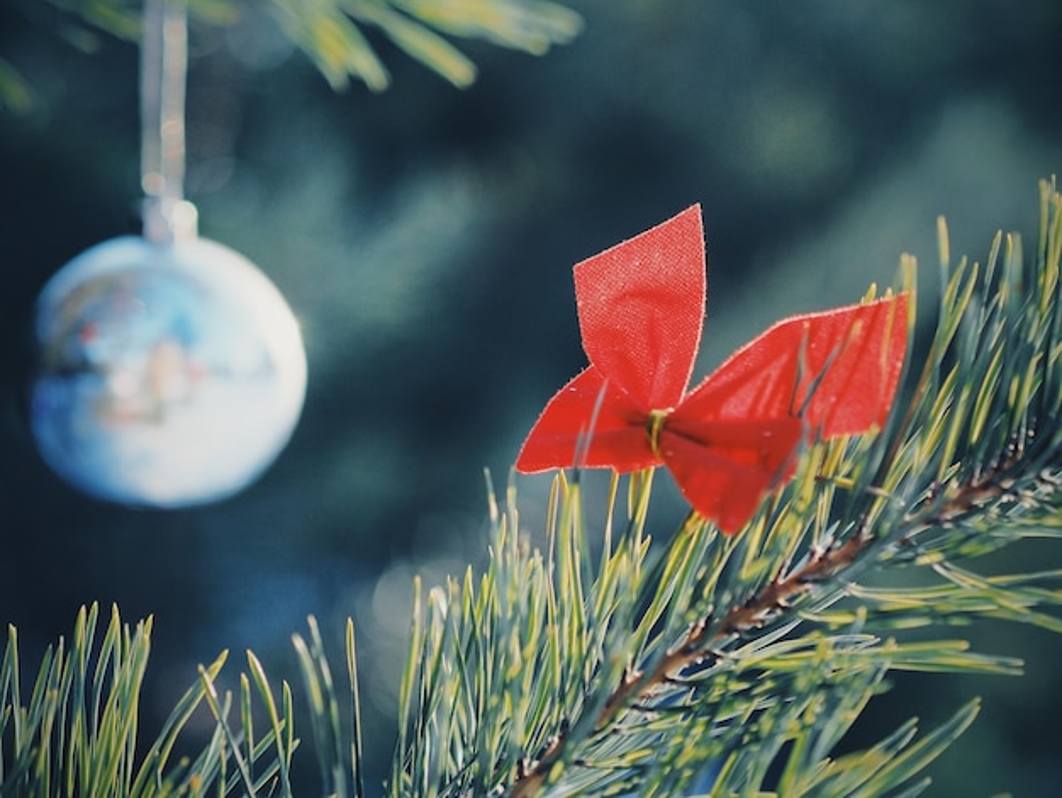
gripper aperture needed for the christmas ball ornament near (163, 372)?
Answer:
Approximately 0.062 m
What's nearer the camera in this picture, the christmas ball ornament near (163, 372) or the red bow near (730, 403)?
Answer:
The red bow
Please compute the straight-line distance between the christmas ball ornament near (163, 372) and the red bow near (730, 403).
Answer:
Approximately 0.203 m
